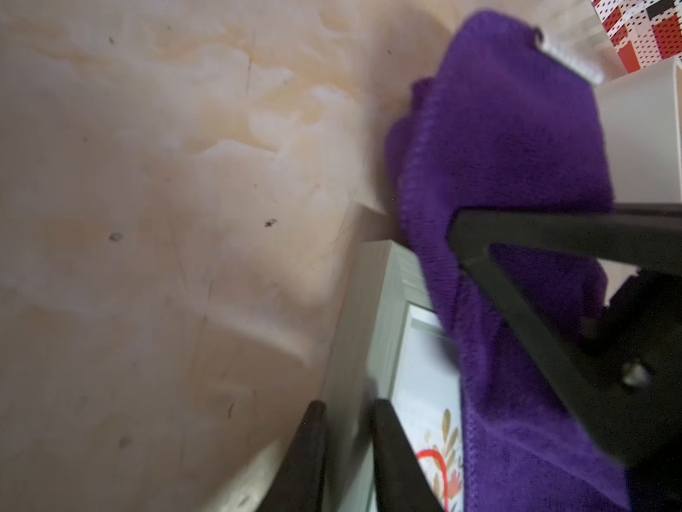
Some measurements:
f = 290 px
[INFO] left or right from the jaws to the red squiggle: Right.
[INFO] the red squiggle depth estimate: 13.1 centimeters.
[INFO] end-effector offset to the purple cloth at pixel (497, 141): 5.2 centimeters to the right, 7.6 centimeters up and 4.1 centimeters forward.
